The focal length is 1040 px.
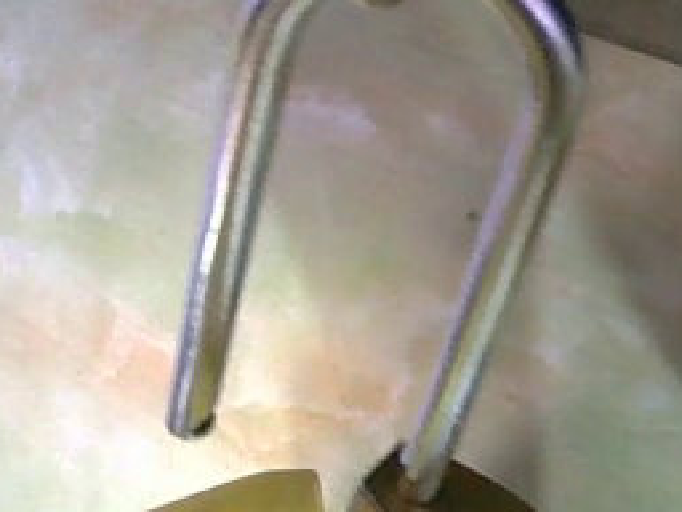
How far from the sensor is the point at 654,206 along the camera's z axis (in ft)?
0.362

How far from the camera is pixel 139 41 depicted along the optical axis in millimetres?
174

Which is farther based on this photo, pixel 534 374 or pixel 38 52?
pixel 38 52

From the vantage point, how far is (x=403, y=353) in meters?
0.130

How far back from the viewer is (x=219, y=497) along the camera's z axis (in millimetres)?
91

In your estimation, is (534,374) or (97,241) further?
(97,241)

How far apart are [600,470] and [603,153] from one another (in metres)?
0.034

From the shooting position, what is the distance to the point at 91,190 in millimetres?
176

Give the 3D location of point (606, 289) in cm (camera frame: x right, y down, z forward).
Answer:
(2.9, 0.4, 11.3)

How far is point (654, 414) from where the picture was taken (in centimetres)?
10.8

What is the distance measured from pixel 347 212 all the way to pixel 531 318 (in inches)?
1.25

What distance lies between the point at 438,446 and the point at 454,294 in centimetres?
3.5

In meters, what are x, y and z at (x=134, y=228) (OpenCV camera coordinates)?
(-0.031, -0.005, 0.167)

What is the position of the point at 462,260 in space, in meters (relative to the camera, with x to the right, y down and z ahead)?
(0.015, 0.000, 0.126)

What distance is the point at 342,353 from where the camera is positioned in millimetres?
137

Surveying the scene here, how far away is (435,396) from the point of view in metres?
0.092

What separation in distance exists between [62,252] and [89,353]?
0.062 feet

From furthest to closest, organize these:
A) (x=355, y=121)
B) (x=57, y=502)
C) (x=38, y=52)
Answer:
1. (x=38, y=52)
2. (x=57, y=502)
3. (x=355, y=121)

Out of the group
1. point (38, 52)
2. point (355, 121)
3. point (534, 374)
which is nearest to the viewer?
point (534, 374)

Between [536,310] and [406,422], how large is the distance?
22mm

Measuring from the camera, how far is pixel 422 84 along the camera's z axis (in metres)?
0.134
